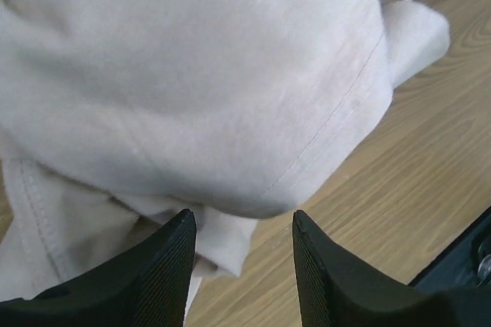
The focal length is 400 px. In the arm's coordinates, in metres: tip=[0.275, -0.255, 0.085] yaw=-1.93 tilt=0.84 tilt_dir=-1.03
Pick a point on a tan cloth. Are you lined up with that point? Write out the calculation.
Tan cloth: at (160, 68)
Spot straight below the gripper: (241, 218)
Error right in the image ≈ -0.035 m
Error up in the image ≈ 0.055 m
Image right, in the arm's axes = (cos(yaw), sin(yaw)) = (cos(-1.93), sin(-1.93)) = (-0.352, -0.936)
Image up, in the arm's axes = (-sin(yaw), cos(yaw)) = (0.936, -0.352)
Move = error right × image right + error up × image up = -0.035 × (-0.352, -0.936) + 0.055 × (0.936, -0.352) = (0.064, 0.013) m
New position = tip + move = (0.275, -0.255) + (0.064, 0.013) = (0.339, -0.242) m
Distance to move = √(0.064² + 0.013²) = 0.065 m
Lined up (within 0.02 m)? 0.065 ≥ 0.02, so no
